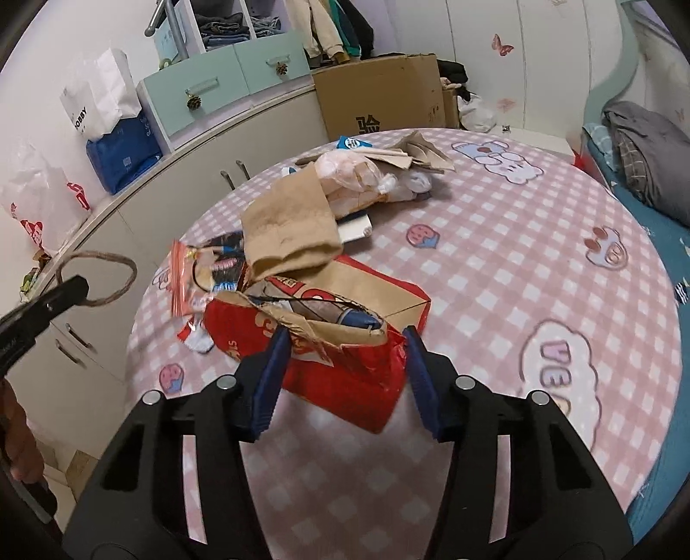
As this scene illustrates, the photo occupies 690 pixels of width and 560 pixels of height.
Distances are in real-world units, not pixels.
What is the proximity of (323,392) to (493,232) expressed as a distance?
0.17m

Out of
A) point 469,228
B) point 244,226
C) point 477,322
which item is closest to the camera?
point 477,322

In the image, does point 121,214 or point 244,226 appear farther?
point 121,214

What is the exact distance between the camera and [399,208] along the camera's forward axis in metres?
0.24

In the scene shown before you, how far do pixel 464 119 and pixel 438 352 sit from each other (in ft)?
4.55

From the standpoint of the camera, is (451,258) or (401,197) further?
(401,197)

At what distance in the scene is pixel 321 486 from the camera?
97 millimetres

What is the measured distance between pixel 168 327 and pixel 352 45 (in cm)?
132.5

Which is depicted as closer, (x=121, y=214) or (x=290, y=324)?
(x=290, y=324)

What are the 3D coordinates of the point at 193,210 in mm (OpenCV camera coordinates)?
(-475, -171, 715)

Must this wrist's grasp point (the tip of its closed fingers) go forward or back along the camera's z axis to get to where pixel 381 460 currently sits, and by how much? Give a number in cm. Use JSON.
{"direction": "back", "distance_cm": 2.7}

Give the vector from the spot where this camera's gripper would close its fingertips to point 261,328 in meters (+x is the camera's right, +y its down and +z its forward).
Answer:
(-0.047, -0.003, 0.006)

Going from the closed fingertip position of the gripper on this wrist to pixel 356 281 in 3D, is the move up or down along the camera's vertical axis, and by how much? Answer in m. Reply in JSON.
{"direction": "up", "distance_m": 0.028}

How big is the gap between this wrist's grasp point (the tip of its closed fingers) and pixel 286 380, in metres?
0.04

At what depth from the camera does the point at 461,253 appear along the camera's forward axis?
0.610 ft

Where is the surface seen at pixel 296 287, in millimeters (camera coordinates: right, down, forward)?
(-25, 11, 129)

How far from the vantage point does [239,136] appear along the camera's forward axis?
77.3cm

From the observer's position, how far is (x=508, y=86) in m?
1.00

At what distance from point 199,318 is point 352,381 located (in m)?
0.14

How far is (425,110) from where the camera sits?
0.83 m

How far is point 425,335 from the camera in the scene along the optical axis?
0.15 m

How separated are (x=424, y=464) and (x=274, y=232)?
0.15 metres

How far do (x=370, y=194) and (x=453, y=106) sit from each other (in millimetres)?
1231

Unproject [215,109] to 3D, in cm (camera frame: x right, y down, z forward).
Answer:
(-46.5, -55.3, 74.1)

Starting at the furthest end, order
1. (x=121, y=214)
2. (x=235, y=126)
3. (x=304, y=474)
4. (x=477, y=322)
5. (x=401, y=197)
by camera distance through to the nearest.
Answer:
(x=235, y=126) > (x=121, y=214) > (x=401, y=197) > (x=477, y=322) > (x=304, y=474)

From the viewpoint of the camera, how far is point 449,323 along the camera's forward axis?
149 mm

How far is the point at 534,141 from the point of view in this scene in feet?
3.26
